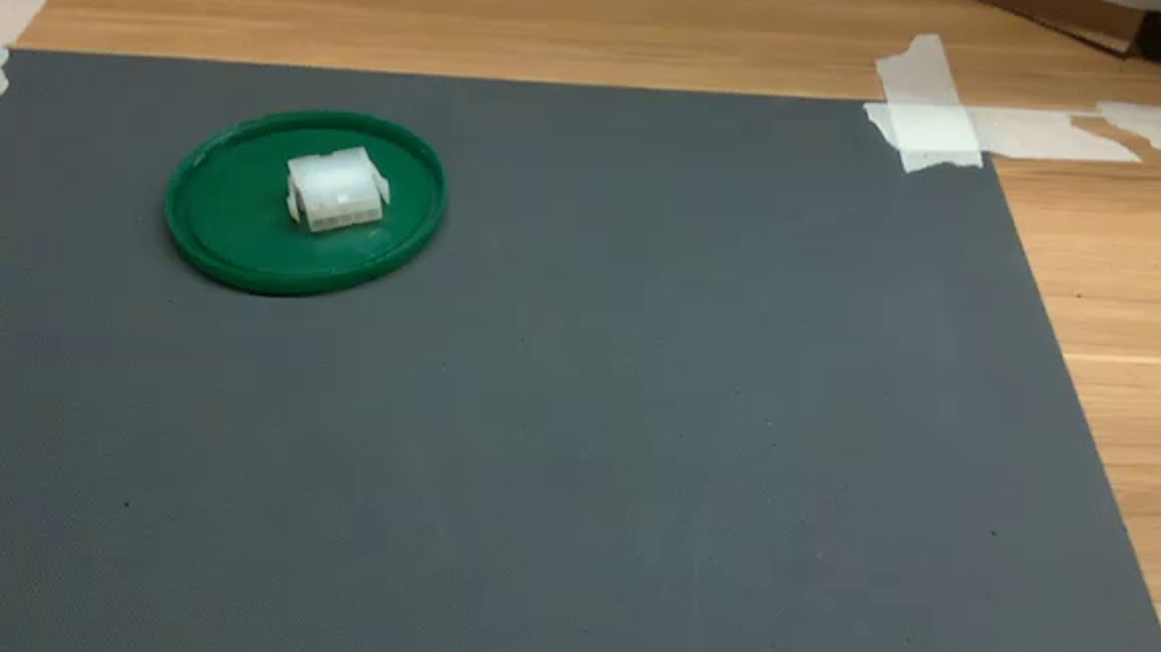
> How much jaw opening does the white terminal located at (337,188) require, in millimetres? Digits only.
31
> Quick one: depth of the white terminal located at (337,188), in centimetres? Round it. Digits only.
39
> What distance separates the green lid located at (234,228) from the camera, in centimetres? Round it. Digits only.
39
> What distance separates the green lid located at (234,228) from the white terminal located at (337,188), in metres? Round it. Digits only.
0.04
